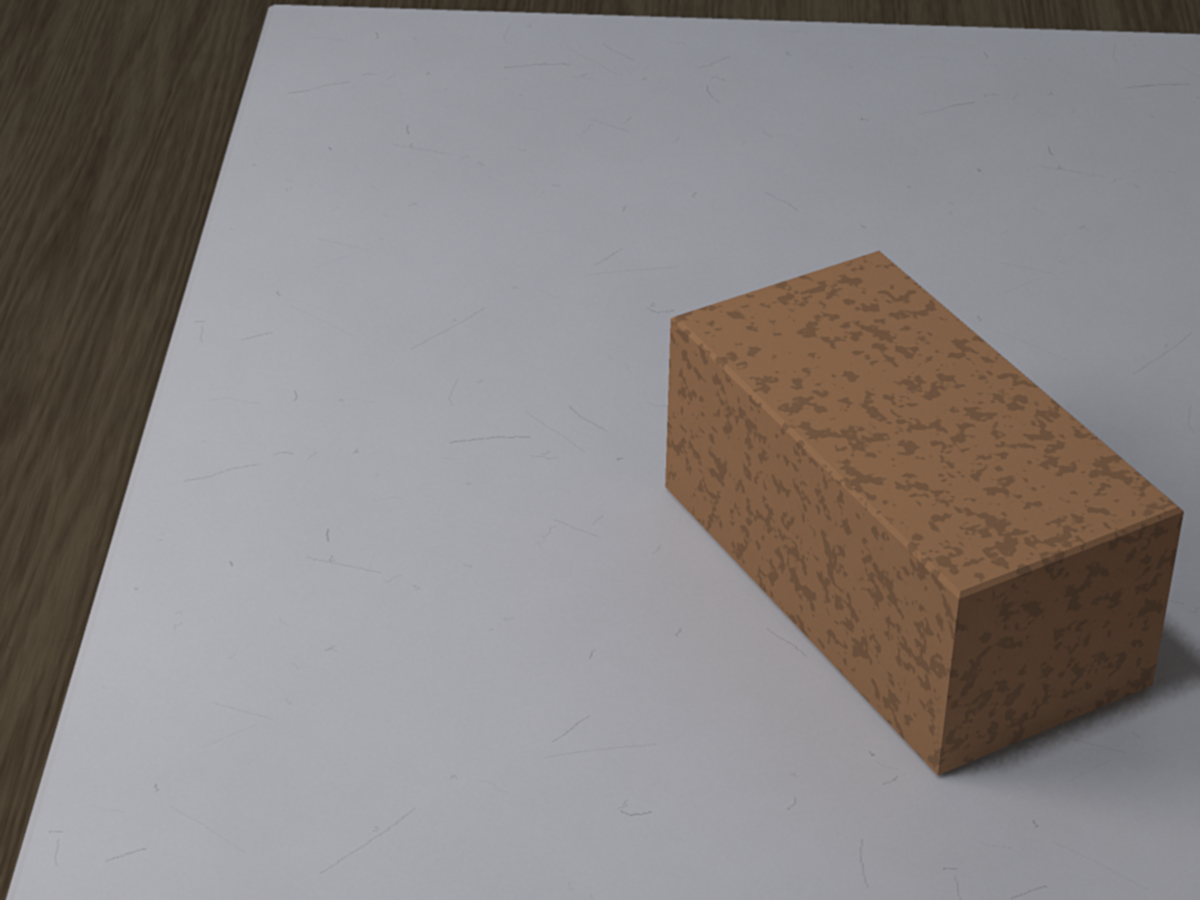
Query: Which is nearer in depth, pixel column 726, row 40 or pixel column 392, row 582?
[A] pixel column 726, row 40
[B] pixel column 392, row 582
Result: B
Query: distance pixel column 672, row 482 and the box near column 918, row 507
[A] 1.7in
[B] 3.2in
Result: B
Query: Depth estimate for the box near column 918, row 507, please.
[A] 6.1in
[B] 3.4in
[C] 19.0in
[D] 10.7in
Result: C
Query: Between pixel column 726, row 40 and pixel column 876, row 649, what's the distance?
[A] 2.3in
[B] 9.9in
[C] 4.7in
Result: B
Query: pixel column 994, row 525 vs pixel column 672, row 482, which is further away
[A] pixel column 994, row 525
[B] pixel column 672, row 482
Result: B
